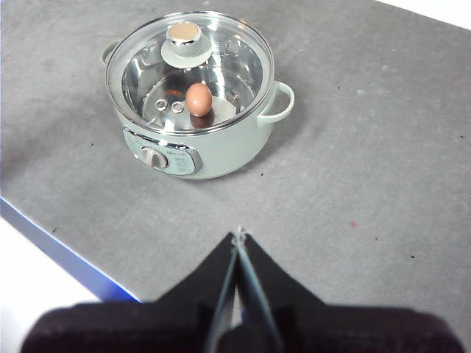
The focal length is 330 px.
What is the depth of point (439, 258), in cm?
46.3
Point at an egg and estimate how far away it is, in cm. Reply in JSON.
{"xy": [199, 99], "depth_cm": 49.9}
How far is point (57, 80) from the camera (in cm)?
64.8
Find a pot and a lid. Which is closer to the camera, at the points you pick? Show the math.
Pot: at (221, 151), depth ~ 45.7 cm
Lid: at (229, 62), depth ~ 52.9 cm
Comparison: 45.7 < 52.9
Closer to the camera: pot
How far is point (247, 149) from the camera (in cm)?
48.9
